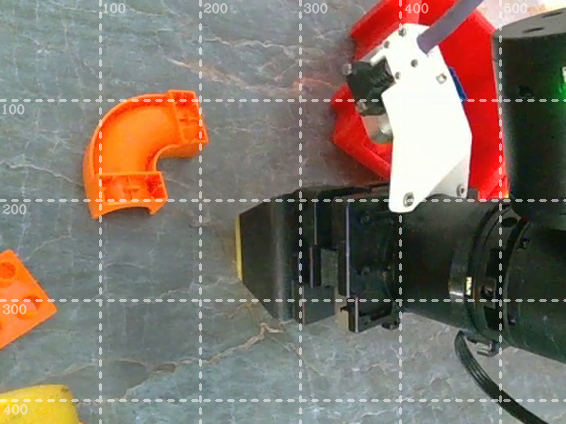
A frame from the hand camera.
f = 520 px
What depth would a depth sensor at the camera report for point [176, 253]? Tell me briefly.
About 0.267 meters from the camera.
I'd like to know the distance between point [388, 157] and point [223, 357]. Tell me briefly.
Approximately 0.170 meters.
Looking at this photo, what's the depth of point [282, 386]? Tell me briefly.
Roughly 0.272 meters from the viewpoint.
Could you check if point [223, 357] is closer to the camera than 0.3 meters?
yes
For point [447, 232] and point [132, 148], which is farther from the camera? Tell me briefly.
Probably point [132, 148].
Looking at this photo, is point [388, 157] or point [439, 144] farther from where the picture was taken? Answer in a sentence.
The farther one is point [388, 157].
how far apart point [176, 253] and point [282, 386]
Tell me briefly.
About 0.090 meters, straight-line.
